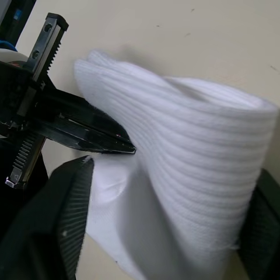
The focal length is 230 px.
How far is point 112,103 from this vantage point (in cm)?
11.0

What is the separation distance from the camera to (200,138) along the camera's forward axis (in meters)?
0.062

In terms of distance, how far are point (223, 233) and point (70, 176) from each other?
52 millimetres

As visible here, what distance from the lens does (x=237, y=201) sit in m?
0.067

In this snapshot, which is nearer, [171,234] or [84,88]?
[171,234]

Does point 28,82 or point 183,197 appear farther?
point 28,82

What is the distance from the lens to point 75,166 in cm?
8.3

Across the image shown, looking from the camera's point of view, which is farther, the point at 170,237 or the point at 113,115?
the point at 113,115

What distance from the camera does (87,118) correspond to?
0.140m

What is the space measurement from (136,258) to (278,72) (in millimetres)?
100

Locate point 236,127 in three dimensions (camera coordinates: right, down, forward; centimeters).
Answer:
(2.6, -0.3, 6.1)

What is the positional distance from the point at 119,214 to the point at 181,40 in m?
0.116

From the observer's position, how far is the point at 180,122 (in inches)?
2.56

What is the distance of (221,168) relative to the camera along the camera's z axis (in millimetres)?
63

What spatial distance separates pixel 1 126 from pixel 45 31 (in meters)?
0.072

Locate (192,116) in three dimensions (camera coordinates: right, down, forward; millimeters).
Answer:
(14, -6, 63)

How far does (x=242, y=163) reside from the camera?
2.53 inches

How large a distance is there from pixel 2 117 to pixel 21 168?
0.133 feet

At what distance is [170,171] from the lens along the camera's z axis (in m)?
0.071

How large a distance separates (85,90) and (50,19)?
64 millimetres

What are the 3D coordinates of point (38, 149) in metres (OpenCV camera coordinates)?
(-0.073, 0.007, 0.162)
